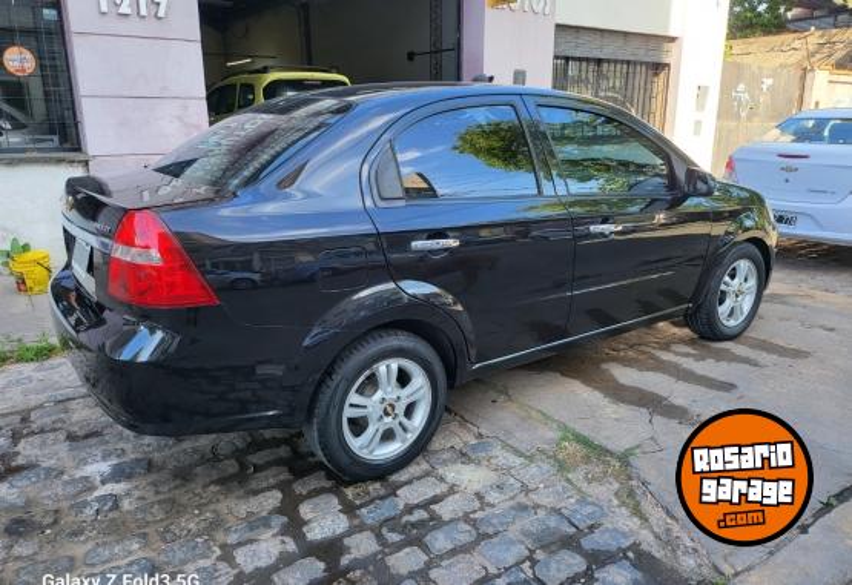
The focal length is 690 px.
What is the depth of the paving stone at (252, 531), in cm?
264.6
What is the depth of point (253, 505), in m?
2.81
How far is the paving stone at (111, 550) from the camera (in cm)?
252.3
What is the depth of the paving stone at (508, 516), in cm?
272.1
